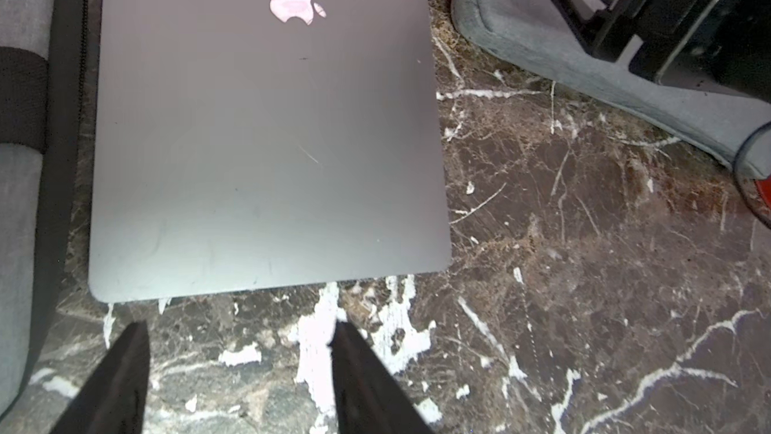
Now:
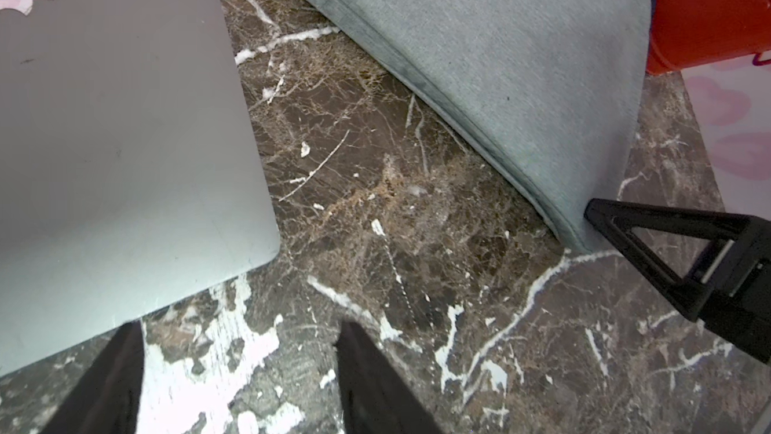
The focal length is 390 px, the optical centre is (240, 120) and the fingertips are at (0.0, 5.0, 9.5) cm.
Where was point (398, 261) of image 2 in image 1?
[531, 311]
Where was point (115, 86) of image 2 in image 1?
[354, 94]
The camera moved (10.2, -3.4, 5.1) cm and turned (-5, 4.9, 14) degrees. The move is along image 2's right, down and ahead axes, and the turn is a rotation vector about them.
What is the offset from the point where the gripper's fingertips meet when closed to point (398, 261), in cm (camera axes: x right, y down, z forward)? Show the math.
In image 1: (531, 311)
Lens distortion: small
With the camera's turn undone = (531, 311) rotated by (5, -4.9, -14) degrees = (504, 196)
Shift in x = 504 - 398 = 106 px
Pixels from centre = 504 - 240 = 264 px
Depth = (focal length * move right - pixels from centre * move ahead) / shift = (390 * 10.2 - 264 * 5.1) / 106 = (3978 - 1346.4) / 106 = 2631.6 / 106 = 24.8 cm
Right of the camera: about 10.0 cm
Down from the camera: about 8.4 cm
Offset = (right, down, depth) - fingertips = (10.0, 8.4, 24.8) - (0.0, 5.0, 9.5) = (10.0, 3.4, 15.3) cm
Between the fingers? no
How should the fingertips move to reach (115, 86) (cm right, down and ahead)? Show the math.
In image 1: (354, 94)
Lens distortion: small
With the camera's turn undone = (354, 94) rotated by (5, -4.9, -14) degrees = (306, 38)
Shift in x = 306 - 115 = 191 px
Pixels from centre = 306 - 240 = 66 px
Depth = (focal length * move right - pixels from centre * move ahead) / shift = (390 * 10.2 - 66 * 5.1) / 191 = (3978 - 336.6) / 191 = 3641.4 / 191 = 19.1 cm
Right of the camera = (x - centre x) * depth / focal length = (115 - 240) * 19.1 / 390 = -6.1 cm
Down from the camera = (y - centre y) * depth / focal length = (86 - 120) * 19.1 / 390 = -1.7 cm
Offset = (right, down, depth) - fingertips = (-6.1, -1.7, 19.1) - (0.0, 5.0, 9.5) = (-6.1, -6.7, 9.6) cm
Between the fingers? no
